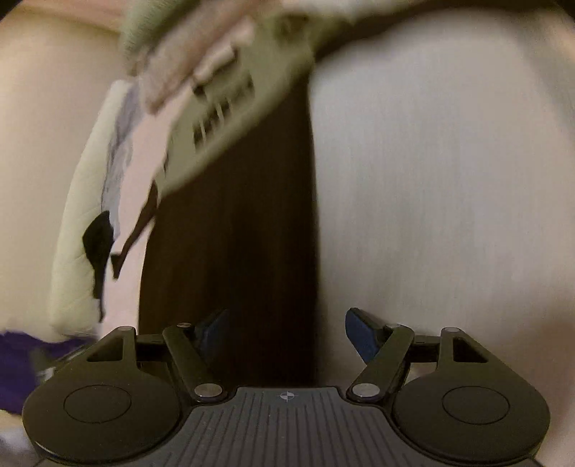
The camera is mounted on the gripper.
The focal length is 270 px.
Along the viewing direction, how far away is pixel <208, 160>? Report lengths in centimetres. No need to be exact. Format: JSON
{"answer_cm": 33}

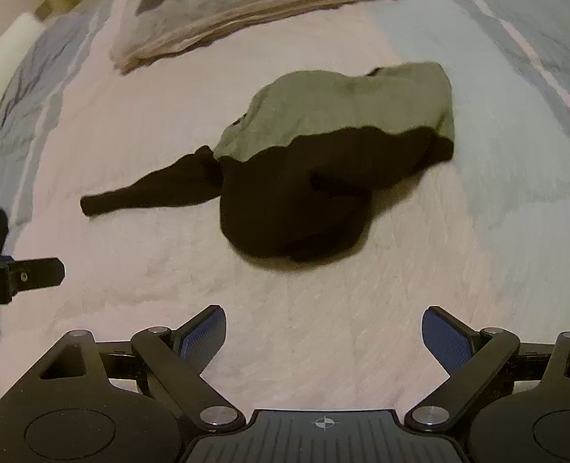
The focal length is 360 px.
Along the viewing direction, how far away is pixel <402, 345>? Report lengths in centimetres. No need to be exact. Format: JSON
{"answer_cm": 37}

